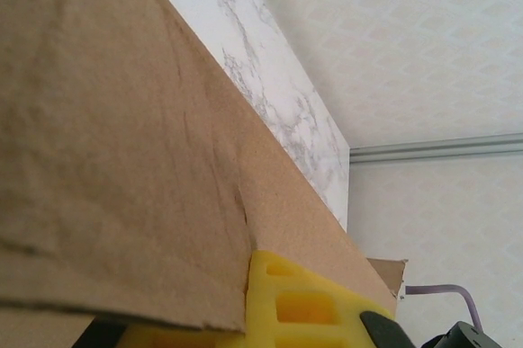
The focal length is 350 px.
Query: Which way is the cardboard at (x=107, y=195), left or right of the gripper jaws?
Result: Left for the cardboard at (x=107, y=195).
